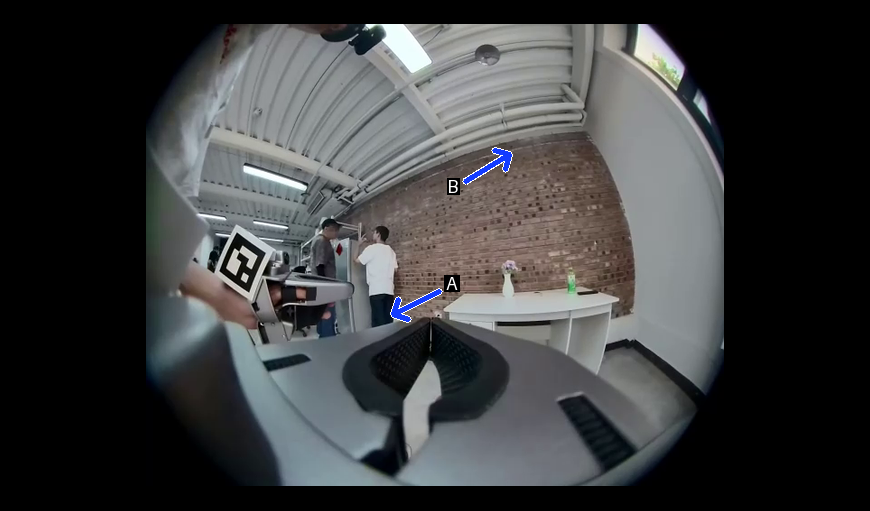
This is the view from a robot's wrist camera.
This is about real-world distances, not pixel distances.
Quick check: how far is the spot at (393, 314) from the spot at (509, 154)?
2.45 metres
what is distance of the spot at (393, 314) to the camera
1.62 metres
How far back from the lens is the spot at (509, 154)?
1.30 metres
